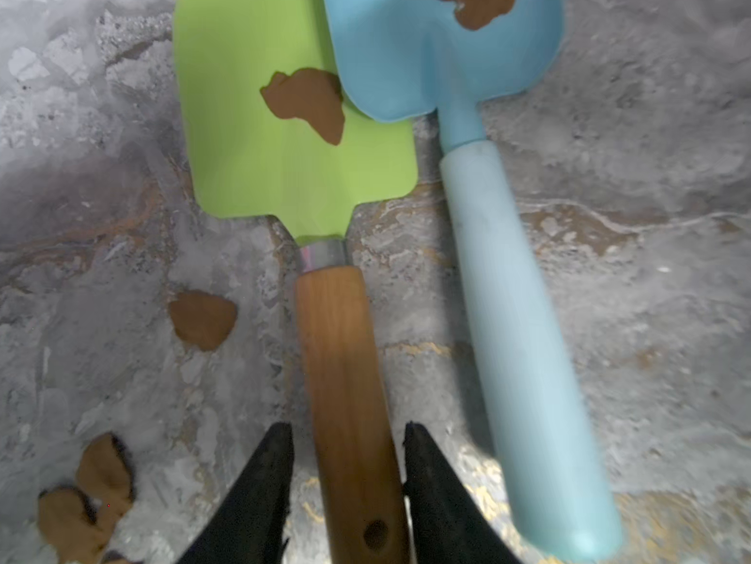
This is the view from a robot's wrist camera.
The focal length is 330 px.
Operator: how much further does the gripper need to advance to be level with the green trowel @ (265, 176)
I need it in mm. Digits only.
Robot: 45
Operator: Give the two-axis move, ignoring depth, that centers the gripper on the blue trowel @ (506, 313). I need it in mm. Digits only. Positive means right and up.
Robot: (43, 36)
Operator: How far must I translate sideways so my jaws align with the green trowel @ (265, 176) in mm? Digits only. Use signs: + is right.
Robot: -28
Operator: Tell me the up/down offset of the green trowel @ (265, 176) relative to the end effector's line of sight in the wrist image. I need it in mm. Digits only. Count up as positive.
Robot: 63
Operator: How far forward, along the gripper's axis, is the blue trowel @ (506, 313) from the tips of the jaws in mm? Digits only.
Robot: 11
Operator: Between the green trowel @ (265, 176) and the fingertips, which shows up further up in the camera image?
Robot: the green trowel @ (265, 176)
